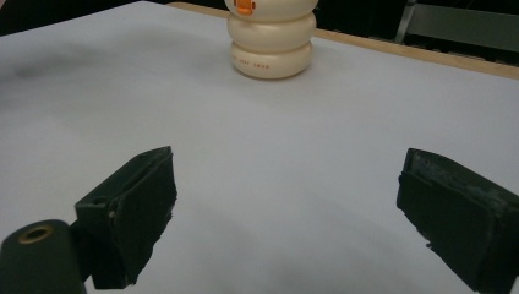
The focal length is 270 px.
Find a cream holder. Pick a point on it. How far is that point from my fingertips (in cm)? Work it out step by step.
Where the fingertips would meet: at (280, 162), depth ≈ 11.2 cm
Cream holder: at (273, 37), depth ≈ 27.4 cm
Forward = object depth - fingertip depth = 27.4 - 11.2 = 16.2 cm
Right of the fingertips ≈ 0.6 cm
Down from the fingertips ≈ -11.9 cm
Distance = √(forward² + right² + down²) = √(16.2² + 0.6² + (-11.9)²) = 20.1 cm
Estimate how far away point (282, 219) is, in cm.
17.3
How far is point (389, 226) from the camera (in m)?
0.167
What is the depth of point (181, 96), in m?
0.291
